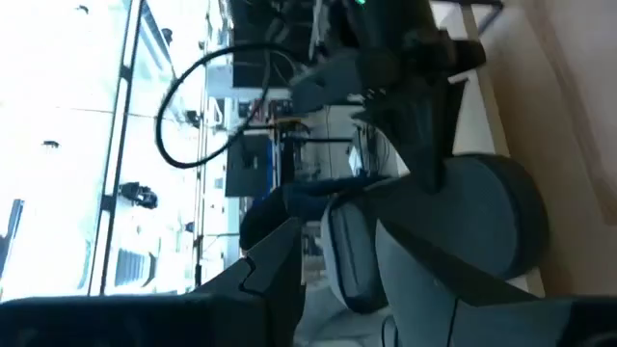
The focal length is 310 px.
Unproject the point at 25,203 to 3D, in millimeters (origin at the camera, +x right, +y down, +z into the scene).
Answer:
(-1878, 180, 2032)

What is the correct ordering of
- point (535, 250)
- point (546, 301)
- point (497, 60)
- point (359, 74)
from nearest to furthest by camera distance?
1. point (546, 301)
2. point (359, 74)
3. point (535, 250)
4. point (497, 60)

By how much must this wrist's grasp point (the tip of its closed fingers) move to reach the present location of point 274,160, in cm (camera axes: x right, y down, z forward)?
(-39.9, -18.8, 318.9)

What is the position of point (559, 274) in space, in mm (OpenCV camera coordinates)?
(202, 79, 251)

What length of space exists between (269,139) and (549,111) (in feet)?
10.447

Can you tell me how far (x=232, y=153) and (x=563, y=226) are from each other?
3.276 meters

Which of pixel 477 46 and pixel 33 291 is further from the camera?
pixel 33 291

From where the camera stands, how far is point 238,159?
10.901ft

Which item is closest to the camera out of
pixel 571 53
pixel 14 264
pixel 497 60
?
pixel 571 53

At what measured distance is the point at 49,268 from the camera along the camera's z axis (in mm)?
2129

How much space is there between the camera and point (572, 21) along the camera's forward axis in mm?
236

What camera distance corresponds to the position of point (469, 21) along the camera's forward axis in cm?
29.9

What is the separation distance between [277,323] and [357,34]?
19.8 centimetres

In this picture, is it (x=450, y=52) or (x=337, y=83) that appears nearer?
(x=337, y=83)

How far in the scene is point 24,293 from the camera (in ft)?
6.409

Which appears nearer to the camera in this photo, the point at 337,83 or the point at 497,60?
the point at 337,83

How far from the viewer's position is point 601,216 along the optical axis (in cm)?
21.9

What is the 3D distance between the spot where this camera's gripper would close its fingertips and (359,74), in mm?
78

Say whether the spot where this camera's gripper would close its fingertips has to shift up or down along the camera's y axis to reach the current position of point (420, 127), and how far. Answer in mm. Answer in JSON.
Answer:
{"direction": "up", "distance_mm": 51}

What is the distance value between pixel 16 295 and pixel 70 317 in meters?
2.683

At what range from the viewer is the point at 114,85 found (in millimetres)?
2837

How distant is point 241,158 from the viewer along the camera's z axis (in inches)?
130.87

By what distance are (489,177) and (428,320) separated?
154 millimetres

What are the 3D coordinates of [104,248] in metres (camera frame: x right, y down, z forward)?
(-1.611, 0.559, 2.414)

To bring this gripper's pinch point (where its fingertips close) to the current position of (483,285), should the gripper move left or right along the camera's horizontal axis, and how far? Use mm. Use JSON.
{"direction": "right", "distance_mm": 24}

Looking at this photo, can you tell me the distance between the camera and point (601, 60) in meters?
0.216
